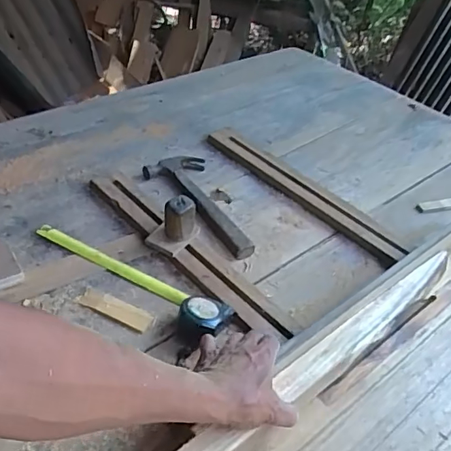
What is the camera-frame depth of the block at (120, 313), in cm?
65.8
